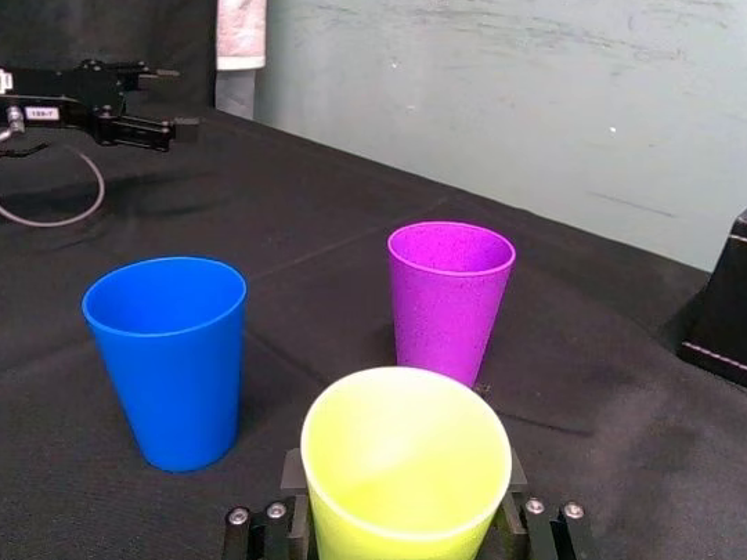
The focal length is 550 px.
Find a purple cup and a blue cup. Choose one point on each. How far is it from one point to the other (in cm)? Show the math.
Purple cup: pixel (433, 317), depth ≈ 26.5 cm
Blue cup: pixel (165, 317), depth ≈ 25.5 cm
Difference in the image plane ≈ 12.7 cm
Depth difference = 26.5 - 25.5 = 1.0 cm
Total distance = sqrt(difference in the image plane^2 + depth difference^2) = sqrt(12.7^2 + 1.0^2) = 12.7 cm
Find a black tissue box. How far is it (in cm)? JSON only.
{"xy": [743, 338], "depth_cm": 31.4}
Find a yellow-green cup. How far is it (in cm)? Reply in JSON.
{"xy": [406, 451], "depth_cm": 18.5}
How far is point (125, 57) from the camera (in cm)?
84.3
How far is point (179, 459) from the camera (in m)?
0.239
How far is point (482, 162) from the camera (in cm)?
88.3
